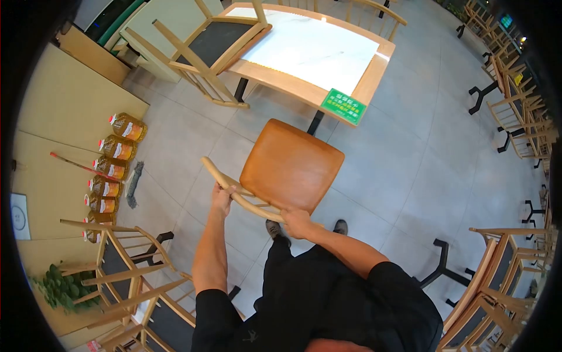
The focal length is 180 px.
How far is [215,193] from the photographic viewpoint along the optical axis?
1.722 feet

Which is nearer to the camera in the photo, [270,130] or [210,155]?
[270,130]

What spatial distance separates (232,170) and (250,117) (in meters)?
0.474

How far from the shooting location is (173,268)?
88.9 centimetres

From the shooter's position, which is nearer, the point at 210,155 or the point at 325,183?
the point at 325,183

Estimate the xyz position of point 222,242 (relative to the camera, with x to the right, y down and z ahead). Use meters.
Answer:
(-0.173, 0.156, 0.437)

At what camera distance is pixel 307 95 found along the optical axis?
61.3cm

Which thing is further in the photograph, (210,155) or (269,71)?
(210,155)

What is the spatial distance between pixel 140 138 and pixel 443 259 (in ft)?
10.588

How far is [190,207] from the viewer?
1.408 meters

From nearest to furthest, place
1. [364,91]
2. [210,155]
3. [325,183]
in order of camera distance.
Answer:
[364,91] → [325,183] → [210,155]

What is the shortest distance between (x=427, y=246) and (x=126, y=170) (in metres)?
3.210

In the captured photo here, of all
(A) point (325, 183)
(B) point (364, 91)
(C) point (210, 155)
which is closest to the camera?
(B) point (364, 91)

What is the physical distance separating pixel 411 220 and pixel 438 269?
51.7 centimetres

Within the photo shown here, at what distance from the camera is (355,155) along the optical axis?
4.210ft

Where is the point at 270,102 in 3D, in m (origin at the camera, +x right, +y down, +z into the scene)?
(-0.146, -0.681, 1.415)

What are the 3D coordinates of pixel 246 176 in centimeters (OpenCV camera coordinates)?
(-21.2, -3.4, 90.4)

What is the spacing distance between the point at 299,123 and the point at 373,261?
1.243 metres

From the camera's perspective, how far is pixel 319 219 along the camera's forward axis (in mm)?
1275

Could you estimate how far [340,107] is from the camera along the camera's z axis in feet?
1.961

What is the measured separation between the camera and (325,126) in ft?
4.307

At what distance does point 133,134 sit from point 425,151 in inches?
111.68

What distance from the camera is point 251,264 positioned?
1249 millimetres
